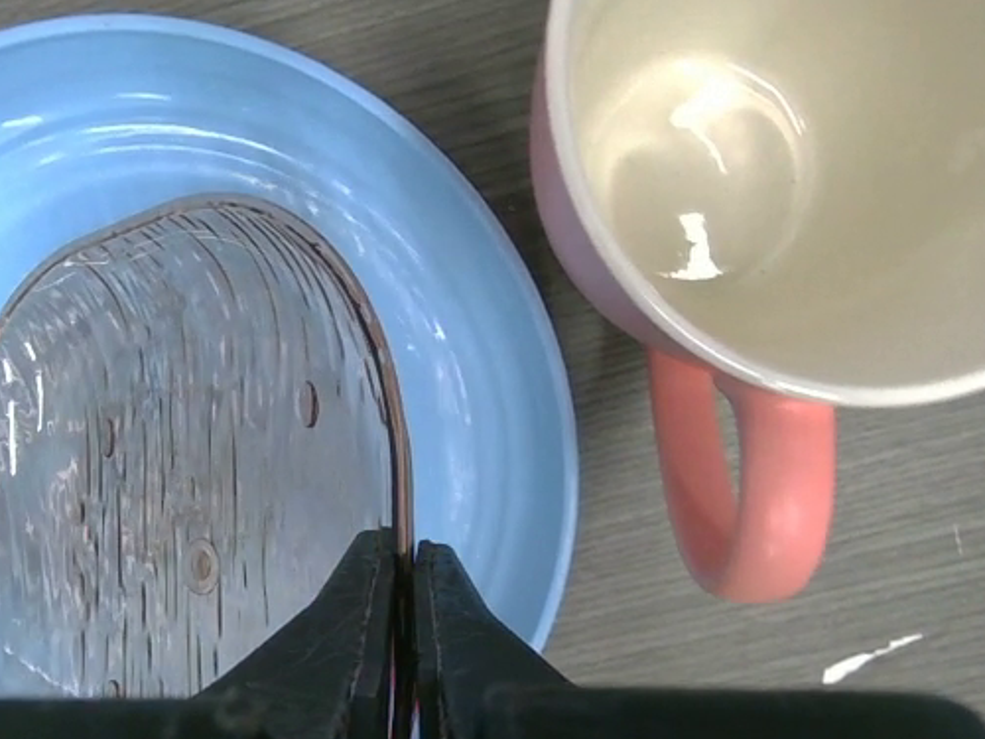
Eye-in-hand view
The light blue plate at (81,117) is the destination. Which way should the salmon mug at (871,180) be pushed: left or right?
left
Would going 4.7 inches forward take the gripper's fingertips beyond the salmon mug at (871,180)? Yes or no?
yes
